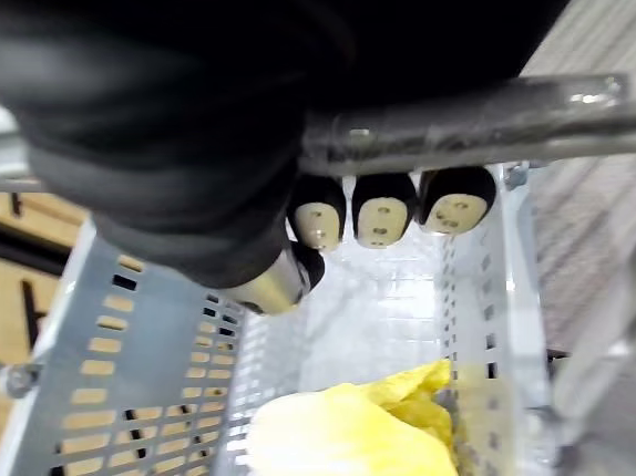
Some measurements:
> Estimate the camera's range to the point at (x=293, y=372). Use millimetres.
336 millimetres
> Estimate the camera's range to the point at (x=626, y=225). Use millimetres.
516 millimetres
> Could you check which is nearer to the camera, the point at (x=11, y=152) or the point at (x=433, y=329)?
the point at (x=11, y=152)
